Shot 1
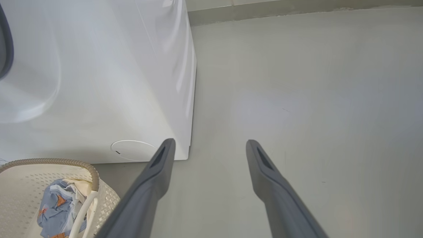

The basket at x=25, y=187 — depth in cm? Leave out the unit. 37.6
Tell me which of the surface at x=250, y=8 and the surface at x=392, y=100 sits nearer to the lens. surface at x=392, y=100
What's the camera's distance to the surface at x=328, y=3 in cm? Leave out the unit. 76.0
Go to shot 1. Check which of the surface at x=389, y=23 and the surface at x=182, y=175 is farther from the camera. surface at x=389, y=23
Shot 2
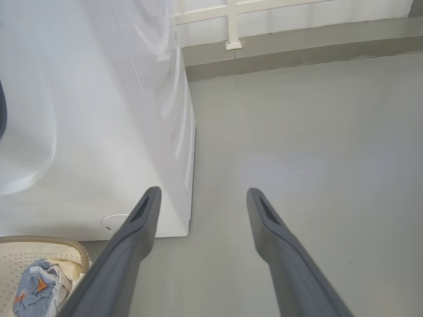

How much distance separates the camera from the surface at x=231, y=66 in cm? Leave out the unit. 88.1
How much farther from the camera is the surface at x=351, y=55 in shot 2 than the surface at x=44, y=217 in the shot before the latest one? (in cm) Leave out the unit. 49.5
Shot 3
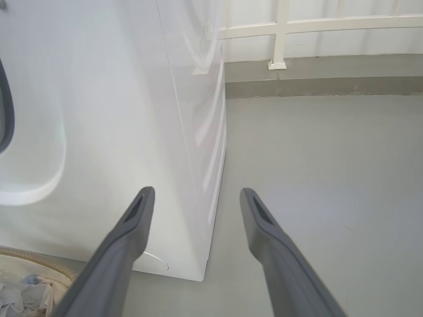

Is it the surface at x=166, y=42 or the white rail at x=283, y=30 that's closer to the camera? surface at x=166, y=42
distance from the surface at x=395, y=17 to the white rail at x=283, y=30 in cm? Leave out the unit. 35.2
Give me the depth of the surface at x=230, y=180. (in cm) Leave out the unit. 55.9
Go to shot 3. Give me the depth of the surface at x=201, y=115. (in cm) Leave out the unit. 27.4
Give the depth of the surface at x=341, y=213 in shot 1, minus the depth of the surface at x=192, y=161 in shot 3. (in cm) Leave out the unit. 9.5
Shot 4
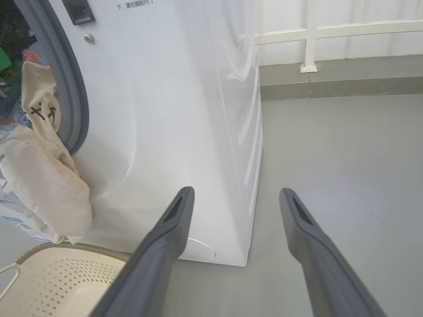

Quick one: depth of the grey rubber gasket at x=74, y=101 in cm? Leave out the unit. 24.1
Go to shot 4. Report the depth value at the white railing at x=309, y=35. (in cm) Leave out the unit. 76.7
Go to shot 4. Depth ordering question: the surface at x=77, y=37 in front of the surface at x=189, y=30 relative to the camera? No
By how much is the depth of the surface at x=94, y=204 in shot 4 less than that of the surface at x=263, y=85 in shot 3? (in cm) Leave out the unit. 46.3
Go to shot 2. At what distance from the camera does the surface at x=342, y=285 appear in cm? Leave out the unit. 35.8
